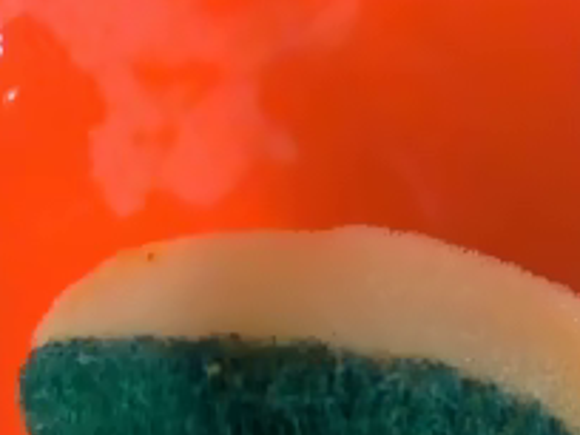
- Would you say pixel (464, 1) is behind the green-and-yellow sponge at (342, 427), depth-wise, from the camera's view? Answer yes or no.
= yes
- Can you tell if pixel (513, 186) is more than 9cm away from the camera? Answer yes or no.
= yes
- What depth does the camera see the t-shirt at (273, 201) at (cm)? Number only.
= no t-shirt in this image
